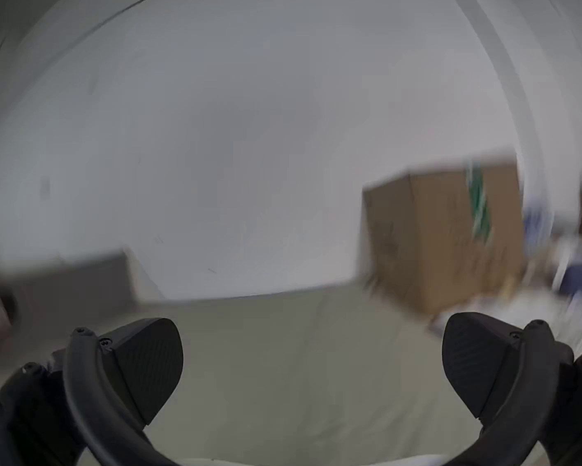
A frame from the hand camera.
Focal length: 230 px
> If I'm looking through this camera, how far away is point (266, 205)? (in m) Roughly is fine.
It's 1.30 m away.
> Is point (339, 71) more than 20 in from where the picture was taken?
Yes
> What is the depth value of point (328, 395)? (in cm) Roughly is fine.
That's 46 cm.
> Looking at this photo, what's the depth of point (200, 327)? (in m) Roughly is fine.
Approximately 0.85 m.
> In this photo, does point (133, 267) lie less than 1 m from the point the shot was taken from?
No
